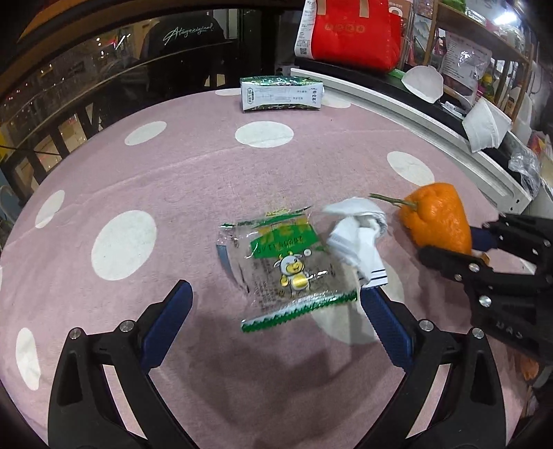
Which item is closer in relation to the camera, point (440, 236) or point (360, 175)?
point (440, 236)

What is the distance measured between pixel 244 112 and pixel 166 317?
0.938ft

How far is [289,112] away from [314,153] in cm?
11.1

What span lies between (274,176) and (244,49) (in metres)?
1.067

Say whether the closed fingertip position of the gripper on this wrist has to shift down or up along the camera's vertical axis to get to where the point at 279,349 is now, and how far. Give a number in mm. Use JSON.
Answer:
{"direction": "down", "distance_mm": 35}

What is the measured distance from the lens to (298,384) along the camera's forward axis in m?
0.090

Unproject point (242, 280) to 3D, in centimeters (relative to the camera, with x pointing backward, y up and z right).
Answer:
(-12.1, -3.4, -2.1)

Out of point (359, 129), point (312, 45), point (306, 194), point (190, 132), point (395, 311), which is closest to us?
point (395, 311)

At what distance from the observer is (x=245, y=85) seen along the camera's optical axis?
241 mm

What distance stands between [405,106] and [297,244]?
48.4cm

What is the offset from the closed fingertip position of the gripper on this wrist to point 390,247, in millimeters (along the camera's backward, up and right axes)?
(-16, 16, 87)

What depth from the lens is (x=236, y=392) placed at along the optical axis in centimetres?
8.6

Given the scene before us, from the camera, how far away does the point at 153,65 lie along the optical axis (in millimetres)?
614

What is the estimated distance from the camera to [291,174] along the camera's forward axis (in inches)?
7.54

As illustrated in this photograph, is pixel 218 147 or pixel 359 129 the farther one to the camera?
pixel 359 129

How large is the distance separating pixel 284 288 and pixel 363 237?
0.051 m

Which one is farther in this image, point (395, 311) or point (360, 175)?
point (360, 175)

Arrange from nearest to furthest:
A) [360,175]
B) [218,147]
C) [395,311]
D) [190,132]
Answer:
[395,311], [360,175], [218,147], [190,132]

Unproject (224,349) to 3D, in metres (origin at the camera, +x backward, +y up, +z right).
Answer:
(-0.102, -0.071, -0.030)

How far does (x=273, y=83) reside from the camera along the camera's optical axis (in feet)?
0.808

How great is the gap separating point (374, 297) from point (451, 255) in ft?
0.229

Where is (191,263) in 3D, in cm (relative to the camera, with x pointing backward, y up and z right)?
(-13.3, -2.7, -5.8)

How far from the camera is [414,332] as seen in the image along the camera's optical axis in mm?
62

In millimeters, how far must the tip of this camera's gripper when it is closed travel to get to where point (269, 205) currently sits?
62

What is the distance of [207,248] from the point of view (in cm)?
14.1

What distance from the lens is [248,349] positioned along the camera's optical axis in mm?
103

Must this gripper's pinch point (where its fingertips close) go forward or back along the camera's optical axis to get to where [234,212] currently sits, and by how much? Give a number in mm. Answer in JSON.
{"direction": "forward", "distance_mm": 31}
